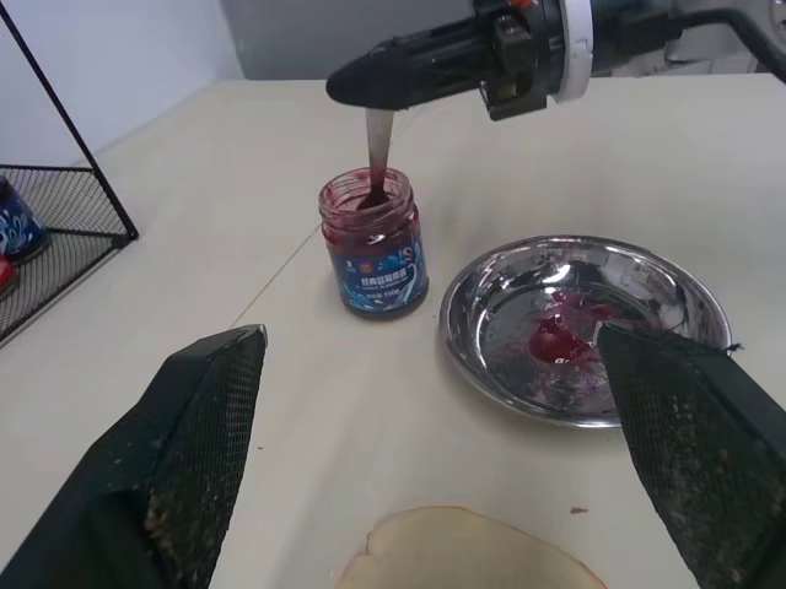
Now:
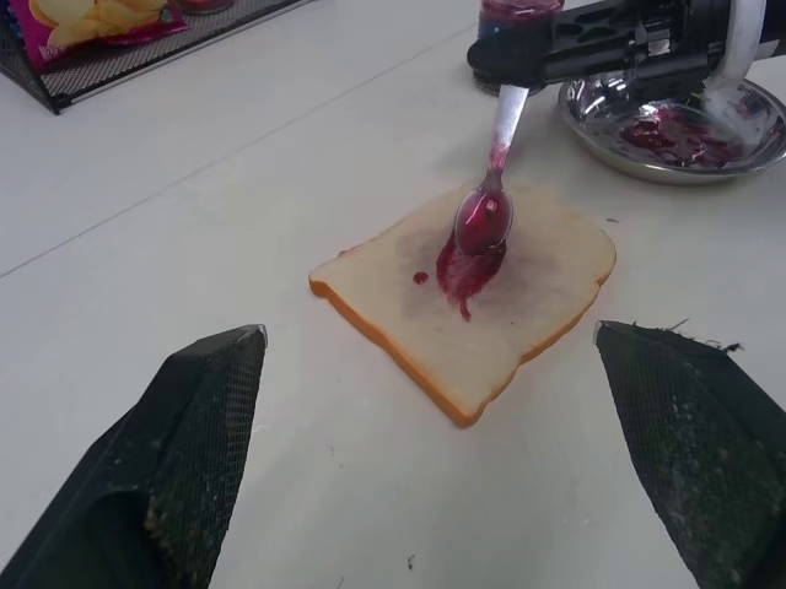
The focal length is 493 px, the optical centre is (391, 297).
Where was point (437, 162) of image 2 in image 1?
[335, 466]
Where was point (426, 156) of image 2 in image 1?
[318, 460]
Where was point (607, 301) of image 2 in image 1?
out of view
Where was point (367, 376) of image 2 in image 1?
out of view
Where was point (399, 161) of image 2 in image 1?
[284, 482]
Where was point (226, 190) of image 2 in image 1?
out of view
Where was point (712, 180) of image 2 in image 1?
hidden
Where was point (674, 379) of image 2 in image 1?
on the gripper
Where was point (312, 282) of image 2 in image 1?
out of view
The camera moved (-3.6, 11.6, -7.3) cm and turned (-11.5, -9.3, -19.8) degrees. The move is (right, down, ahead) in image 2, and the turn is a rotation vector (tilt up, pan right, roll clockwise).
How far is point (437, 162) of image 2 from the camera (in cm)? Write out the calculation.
Same point in image 1: (335, 466)
Lens distortion: small
Without the rotation = (335, 466) rotated by (11.5, 9.3, 19.8) degrees = (380, 348)
Shift in y = 348 - 162 = 186 px
Pixels from centre = 348 - 297 = 51 px
Depth = (focal length * move down - pixels from centre * move ahead) / shift = (493 * 11.6 - 51 * (-7.3)) / 186 = (5718.8 - (-372.3)) / 186 = 6091.1 / 186 = 32.7 cm
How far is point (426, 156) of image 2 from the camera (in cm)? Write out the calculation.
Same point in image 1: (318, 460)
Lens distortion: small
Without the rotation = (318, 460) rotated by (11.5, 9.3, 19.8) degrees = (367, 337)
Shift in y = 337 - 156 = 181 px
Pixels from centre = 337 - 297 = 40 px
Depth = (focal length * move down - pixels from centre * move ahead) / shift = (493 * 11.6 - 40 * (-7.3)) / 181 = (5718.8 - (-292)) / 181 = 6010.8 / 181 = 33.2 cm
